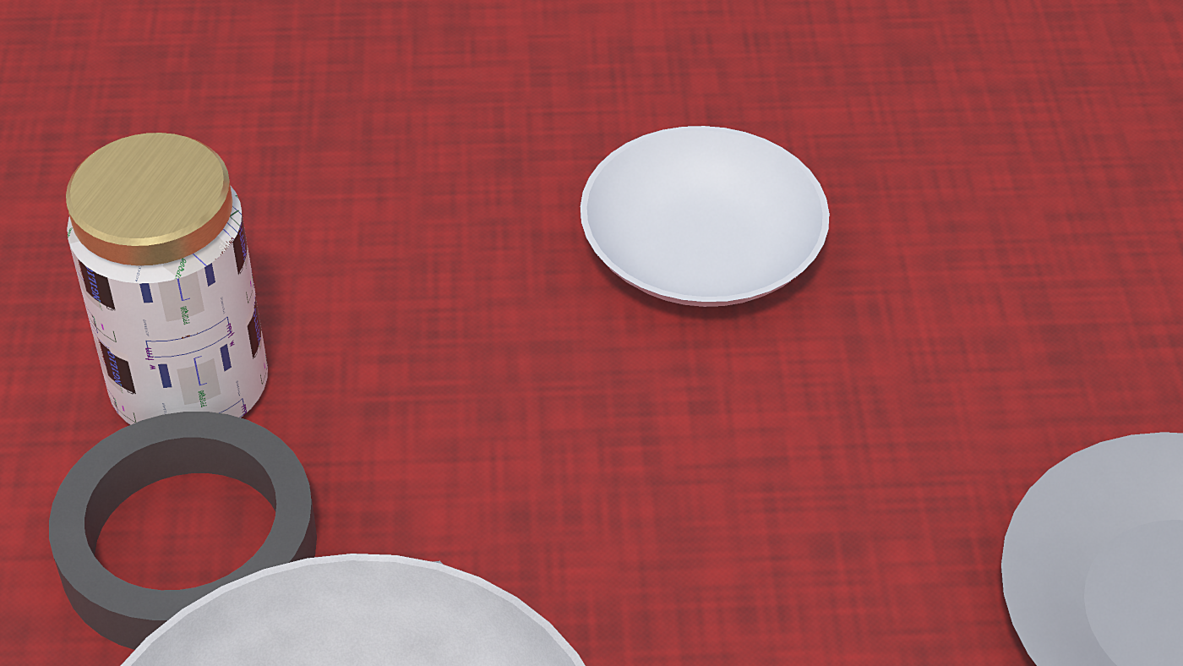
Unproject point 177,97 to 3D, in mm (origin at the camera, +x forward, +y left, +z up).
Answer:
(1014, 206, 117)

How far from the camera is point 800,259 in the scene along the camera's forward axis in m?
0.920

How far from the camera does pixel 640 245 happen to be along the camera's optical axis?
94.3 centimetres

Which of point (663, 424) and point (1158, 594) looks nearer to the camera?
point (1158, 594)

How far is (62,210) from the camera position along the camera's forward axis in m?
0.960

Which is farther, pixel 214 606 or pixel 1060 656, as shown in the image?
pixel 1060 656

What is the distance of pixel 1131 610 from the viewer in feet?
2.659

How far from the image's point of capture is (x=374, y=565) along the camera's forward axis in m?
0.740

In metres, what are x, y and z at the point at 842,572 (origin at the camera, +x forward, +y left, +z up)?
(0.826, -0.102, -0.097)

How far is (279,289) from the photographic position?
0.928 meters

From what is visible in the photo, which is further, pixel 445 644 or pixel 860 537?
pixel 860 537

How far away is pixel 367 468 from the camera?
86.0 cm

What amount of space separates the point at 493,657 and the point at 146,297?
0.198 metres

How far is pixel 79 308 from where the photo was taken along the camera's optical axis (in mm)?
919

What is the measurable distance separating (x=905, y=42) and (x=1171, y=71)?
135 millimetres

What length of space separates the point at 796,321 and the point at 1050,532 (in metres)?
0.157

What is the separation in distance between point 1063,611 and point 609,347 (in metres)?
0.230
